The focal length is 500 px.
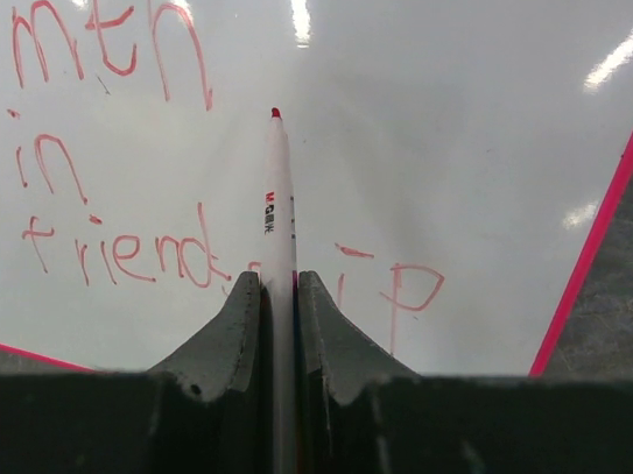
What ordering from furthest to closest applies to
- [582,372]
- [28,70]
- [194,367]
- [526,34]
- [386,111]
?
[582,372] → [28,70] → [386,111] → [526,34] → [194,367]

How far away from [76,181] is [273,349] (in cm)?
22.7

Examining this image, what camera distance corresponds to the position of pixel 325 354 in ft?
0.279

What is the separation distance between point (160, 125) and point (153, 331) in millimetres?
150

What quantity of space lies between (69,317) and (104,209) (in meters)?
0.108

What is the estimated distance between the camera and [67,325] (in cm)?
34.9

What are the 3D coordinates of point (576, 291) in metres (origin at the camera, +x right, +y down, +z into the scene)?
(0.121, 0.025, 0.241)

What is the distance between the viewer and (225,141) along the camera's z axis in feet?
0.791

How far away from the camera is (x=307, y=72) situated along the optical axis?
21.4 centimetres

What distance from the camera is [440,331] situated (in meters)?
0.273

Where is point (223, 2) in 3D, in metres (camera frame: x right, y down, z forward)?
(-0.039, -0.098, 0.206)

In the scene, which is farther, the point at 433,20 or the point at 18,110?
the point at 18,110

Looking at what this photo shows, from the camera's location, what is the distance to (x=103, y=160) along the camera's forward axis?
0.865ft

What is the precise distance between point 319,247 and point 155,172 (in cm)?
9.5

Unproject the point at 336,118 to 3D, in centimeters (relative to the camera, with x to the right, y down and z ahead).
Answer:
(0.8, -5.3, 22.2)

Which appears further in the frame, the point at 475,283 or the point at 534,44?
the point at 475,283

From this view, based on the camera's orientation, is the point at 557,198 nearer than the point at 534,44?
No

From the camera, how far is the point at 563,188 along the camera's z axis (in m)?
0.216

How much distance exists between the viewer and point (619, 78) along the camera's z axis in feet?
0.621

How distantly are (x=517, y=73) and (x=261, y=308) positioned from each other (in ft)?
0.482

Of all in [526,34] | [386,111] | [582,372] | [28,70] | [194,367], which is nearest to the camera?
[194,367]

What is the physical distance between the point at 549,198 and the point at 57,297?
306 millimetres

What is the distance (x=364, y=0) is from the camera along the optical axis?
0.194 metres
